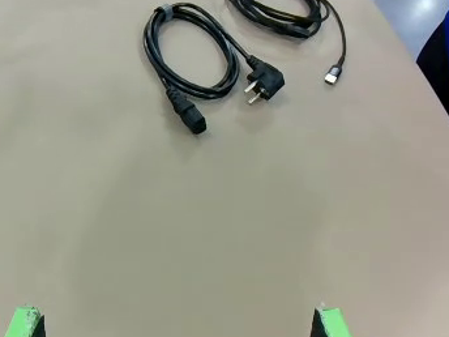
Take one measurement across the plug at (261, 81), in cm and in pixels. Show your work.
Actual size ≈ 4.0 cm
Endpoints: (248, 80), (283, 83)
Size in pixels = √((283 − 248)² + (83 − 80)²) = 35 px
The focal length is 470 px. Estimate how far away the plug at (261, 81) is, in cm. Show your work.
Distance = focal length × actual size / size in pixels = 470 × 4.0 / 35 = 53.7 cm
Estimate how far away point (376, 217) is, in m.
0.461
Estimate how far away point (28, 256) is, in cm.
41.0
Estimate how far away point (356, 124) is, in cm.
51.8
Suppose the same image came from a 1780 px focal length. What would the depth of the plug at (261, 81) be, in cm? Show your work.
Distance = focal length × actual size / size in pixels = 1780 × 4.0 / 35 = 203.4 cm
